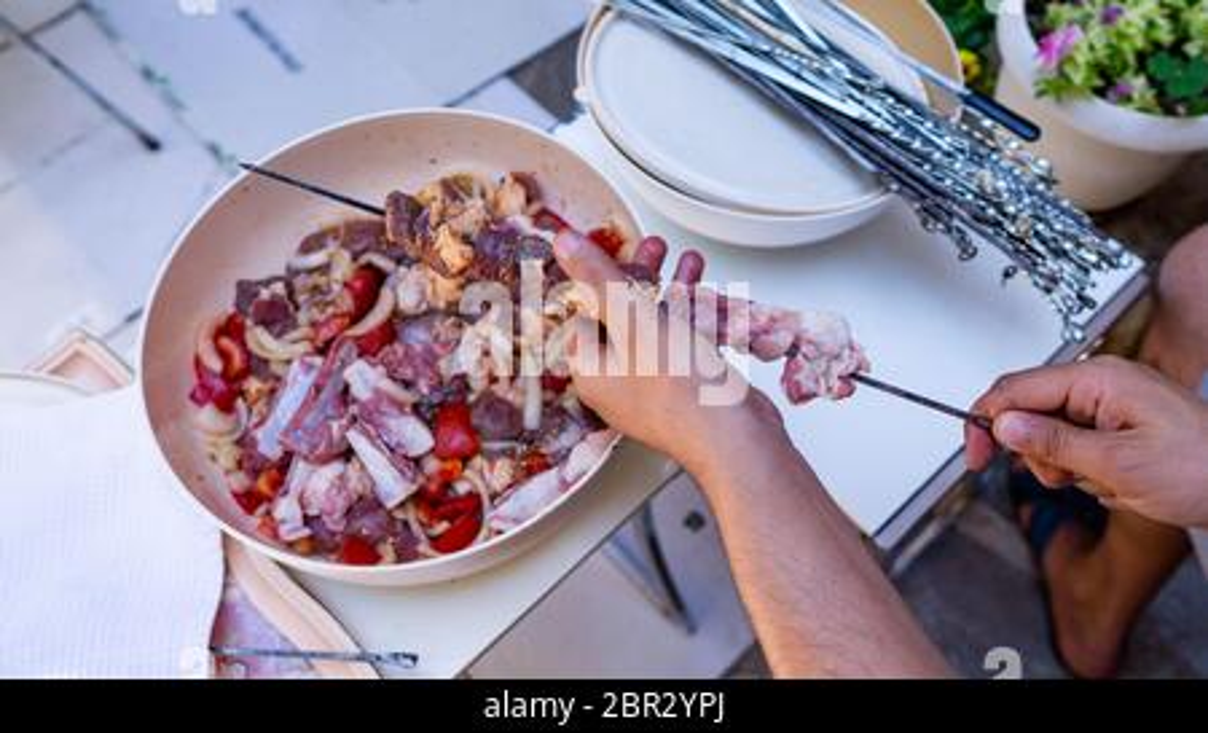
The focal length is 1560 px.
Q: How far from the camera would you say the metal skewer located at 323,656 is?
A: ~960 millimetres
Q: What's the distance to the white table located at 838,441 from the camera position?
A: ~1041 millimetres
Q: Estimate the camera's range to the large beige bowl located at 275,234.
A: ~1095 millimetres
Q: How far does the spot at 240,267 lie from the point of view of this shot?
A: ~1084 millimetres
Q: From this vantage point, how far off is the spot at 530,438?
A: ~1012 millimetres
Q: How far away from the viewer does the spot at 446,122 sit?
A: ~1082 millimetres
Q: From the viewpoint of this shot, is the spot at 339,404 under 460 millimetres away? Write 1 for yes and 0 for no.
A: 0
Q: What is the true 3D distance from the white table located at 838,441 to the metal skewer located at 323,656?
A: ~362 millimetres
